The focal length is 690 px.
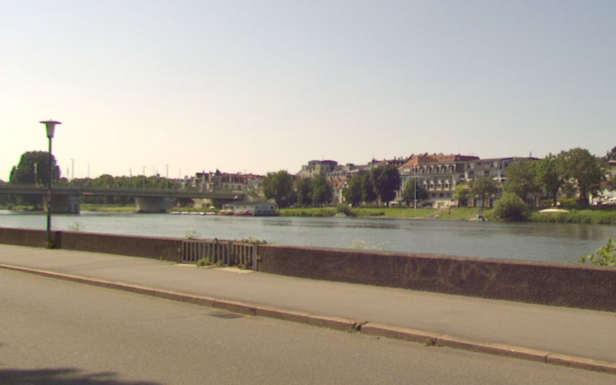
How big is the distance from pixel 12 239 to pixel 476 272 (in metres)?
19.3

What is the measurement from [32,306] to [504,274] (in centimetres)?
731

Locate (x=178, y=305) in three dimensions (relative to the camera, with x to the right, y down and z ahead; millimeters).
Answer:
(-2059, 1776, 11427)

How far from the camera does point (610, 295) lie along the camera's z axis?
29.9 ft

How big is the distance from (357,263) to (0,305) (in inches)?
230

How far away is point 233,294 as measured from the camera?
1154 cm

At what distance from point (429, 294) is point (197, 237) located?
30.3 ft

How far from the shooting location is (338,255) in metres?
13.1

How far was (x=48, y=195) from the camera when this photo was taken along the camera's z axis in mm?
22633

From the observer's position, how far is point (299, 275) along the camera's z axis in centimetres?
1389

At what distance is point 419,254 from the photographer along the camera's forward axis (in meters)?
12.0

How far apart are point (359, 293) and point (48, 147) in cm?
1479

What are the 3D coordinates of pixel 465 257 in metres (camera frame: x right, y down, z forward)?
(2.59, 1.05, 11.05)

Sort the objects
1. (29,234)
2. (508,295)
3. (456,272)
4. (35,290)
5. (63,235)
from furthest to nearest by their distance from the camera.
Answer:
(29,234)
(63,235)
(35,290)
(456,272)
(508,295)

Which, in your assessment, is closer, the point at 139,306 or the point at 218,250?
the point at 139,306

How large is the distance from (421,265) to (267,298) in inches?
105

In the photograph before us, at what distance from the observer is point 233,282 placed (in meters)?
13.6

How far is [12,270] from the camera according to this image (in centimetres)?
1687

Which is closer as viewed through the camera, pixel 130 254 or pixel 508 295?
pixel 508 295

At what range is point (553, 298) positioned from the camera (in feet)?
31.9

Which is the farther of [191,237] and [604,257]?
[191,237]

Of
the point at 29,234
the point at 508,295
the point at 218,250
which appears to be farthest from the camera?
the point at 29,234

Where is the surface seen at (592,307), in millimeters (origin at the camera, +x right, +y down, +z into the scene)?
(3994, 1573, 9244)
